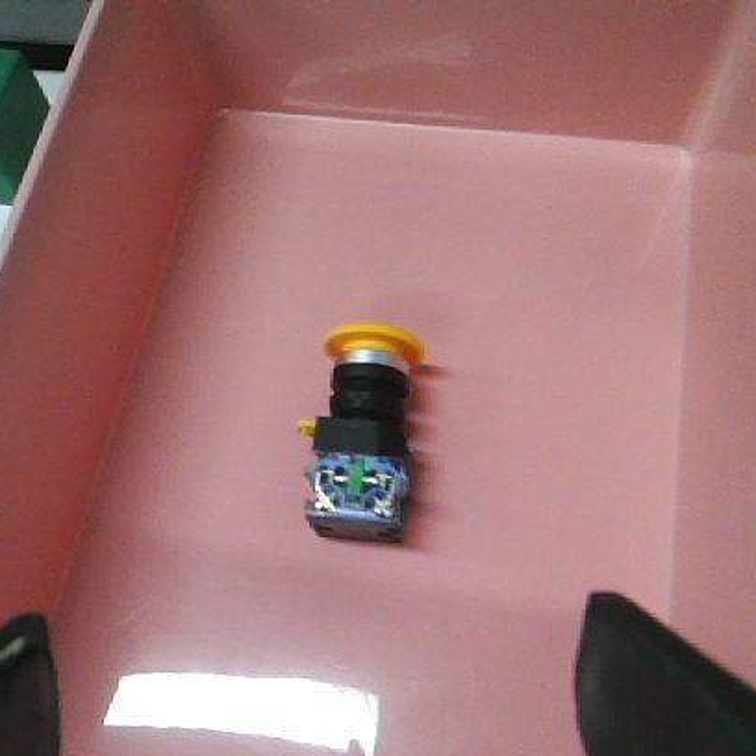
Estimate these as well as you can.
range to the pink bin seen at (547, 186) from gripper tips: 32.4 cm.
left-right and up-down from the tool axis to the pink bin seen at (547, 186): 9.7 cm to the right, 2.8 cm up.
